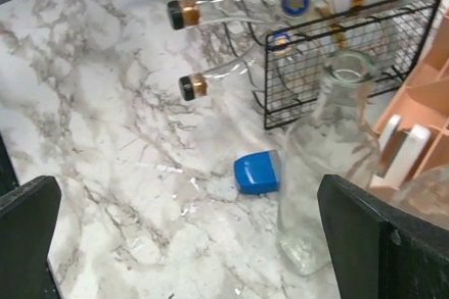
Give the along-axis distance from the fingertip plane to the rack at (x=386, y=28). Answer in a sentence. Along the tool axis, the rack at (x=386, y=28) sits beyond the tool tip by 306 mm.
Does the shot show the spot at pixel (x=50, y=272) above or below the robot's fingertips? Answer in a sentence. In the shot, the spot at pixel (x=50, y=272) is below the robot's fingertips.
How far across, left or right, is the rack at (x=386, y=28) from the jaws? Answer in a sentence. Relative to the jaws, the side-to-side position of the rack at (x=386, y=28) is 200 mm to the right.
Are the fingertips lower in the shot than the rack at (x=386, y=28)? Yes.
